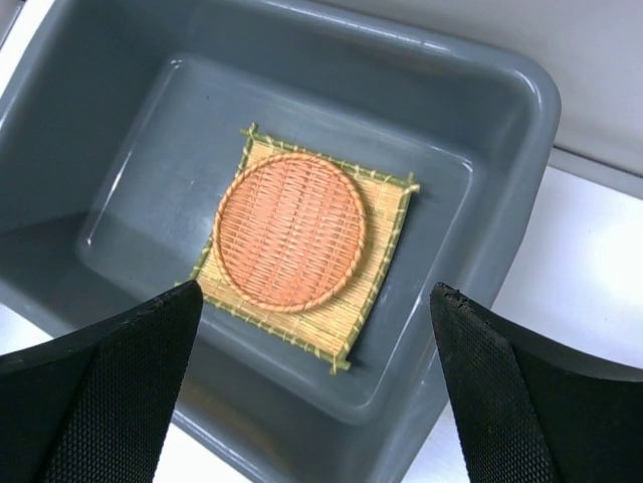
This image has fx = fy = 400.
Given 80 centimetres, is point 478,161 nearer the camera than that? Yes or no?
Answer: yes
How far from the camera would you say point 69,422 is?
Answer: It's about 7.5 centimetres away.
Locate the orange-brown woven disc and estimate the distance from the camera (centimeters).
Answer: 291,231, 43.2 centimetres
How far is it from the square bamboo mat at 387,216 over to point 472,362?
Answer: They're about 32.1 centimetres apart.
